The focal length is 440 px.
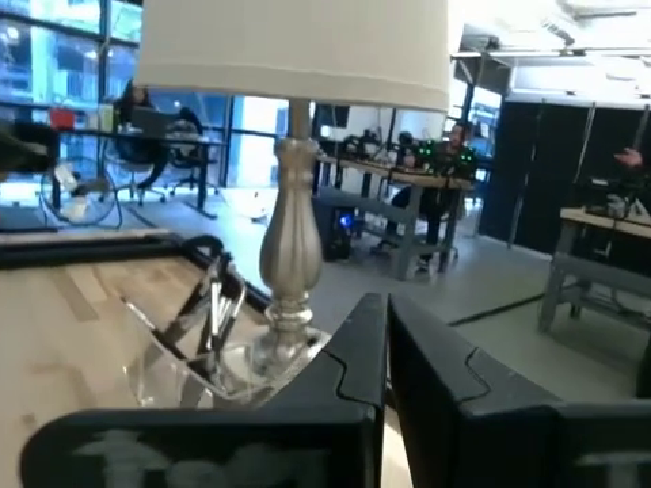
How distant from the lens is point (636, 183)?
266.1 centimetres

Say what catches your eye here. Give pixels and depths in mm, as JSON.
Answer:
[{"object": "holder", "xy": [198, 355], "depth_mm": 350}]

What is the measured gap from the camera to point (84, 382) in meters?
0.425

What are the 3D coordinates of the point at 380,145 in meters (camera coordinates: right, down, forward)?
(0.504, -0.892, 3.970)

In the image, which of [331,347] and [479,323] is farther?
[479,323]

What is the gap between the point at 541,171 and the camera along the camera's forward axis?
15.059 ft

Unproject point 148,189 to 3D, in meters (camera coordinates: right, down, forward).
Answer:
(-1.762, -0.551, 4.508)

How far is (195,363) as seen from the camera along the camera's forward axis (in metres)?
0.344

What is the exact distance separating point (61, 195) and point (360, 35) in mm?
4070

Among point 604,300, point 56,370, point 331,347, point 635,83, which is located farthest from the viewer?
point 635,83

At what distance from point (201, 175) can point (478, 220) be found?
3.217 metres

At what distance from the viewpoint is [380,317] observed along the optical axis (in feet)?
0.289

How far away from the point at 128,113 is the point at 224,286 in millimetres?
4244

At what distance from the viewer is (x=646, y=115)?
3.907m

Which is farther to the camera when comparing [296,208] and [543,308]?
[543,308]

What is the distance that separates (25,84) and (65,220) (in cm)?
128.8

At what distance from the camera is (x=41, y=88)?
3921 mm

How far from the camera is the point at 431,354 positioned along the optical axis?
0.072 meters
